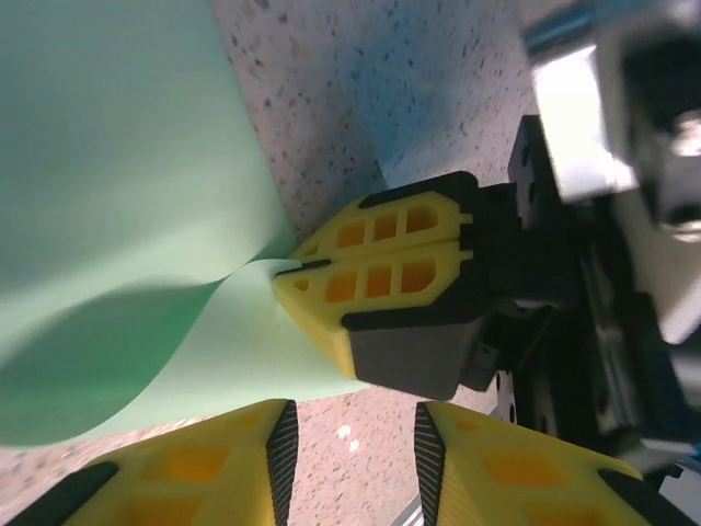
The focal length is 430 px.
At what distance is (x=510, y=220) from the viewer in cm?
11.7

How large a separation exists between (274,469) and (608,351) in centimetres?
7.6

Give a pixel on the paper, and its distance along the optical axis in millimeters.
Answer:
(111, 219), 102 millimeters

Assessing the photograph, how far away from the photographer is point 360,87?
0.143m

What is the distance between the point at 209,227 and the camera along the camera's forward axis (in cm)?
12.2

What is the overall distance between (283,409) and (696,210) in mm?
78

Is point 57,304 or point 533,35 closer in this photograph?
point 533,35

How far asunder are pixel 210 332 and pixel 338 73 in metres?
0.091

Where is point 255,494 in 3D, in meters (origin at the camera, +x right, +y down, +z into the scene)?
(-0.013, 0.033, 0.060)

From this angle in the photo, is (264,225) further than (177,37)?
Yes

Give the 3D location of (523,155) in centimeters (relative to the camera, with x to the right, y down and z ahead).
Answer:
(5.4, -3.4, 13.3)

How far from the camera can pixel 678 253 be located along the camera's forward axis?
3.44 inches

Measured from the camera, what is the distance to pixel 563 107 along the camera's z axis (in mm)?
67

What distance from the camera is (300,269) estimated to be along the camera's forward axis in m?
0.139

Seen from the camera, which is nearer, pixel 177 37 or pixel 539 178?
pixel 177 37

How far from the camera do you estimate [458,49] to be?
0.171 meters

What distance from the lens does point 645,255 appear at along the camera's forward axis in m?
0.099

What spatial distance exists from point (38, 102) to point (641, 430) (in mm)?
136
